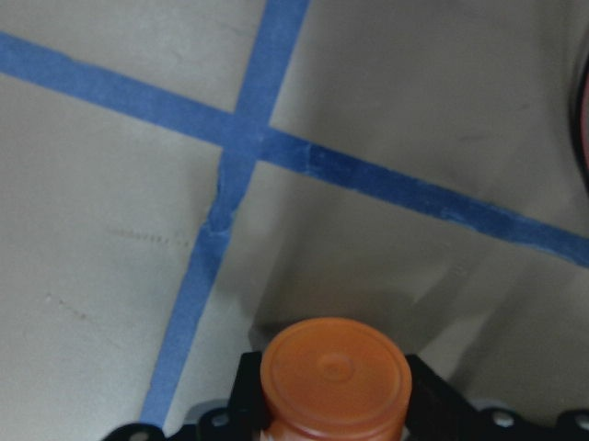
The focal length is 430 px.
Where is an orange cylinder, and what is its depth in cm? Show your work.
Position in the image: (336, 378)
Edges: (261, 379), (410, 379)
Size in pixels = 410 - 261 = 149 px
Actual size ~ 4.4 cm
Depth = focal length * actual size / size in pixels = 430 * 4.4 / 149 = 12.7 cm
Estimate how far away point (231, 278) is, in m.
0.14
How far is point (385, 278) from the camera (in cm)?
14.7
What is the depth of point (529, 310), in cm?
15.8
